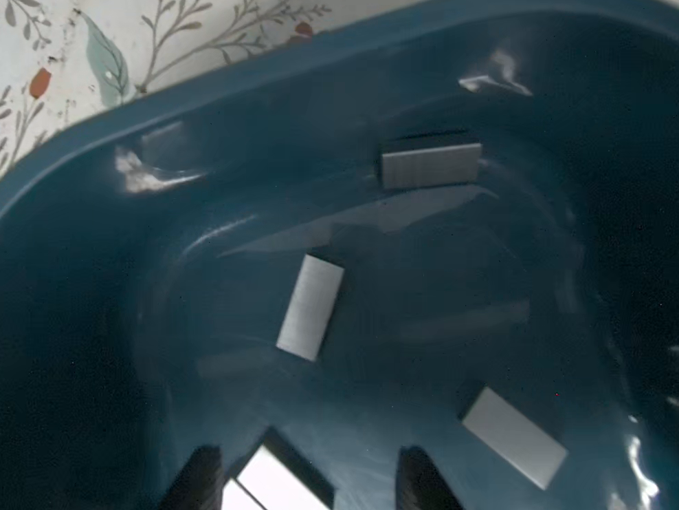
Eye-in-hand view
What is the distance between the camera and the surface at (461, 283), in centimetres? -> The camera is 13.9 centimetres from the surface at (461, 283).
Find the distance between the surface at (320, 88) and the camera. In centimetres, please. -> 8.5 centimetres or so.
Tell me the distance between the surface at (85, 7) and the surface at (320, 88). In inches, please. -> 4.5 inches or so.
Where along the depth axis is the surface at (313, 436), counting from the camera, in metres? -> That's 0.141 metres.
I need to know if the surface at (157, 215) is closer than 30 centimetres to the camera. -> yes
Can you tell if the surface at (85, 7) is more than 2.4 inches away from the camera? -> yes
